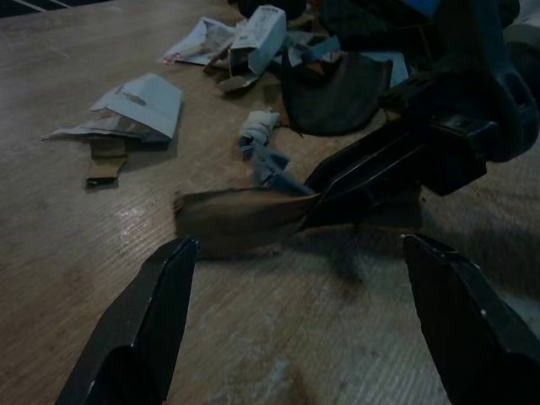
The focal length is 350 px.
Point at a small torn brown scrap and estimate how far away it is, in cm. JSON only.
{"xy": [110, 156], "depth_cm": 23.7}
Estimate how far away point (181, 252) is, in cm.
9.4
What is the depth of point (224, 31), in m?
0.40
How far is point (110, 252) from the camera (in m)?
0.18
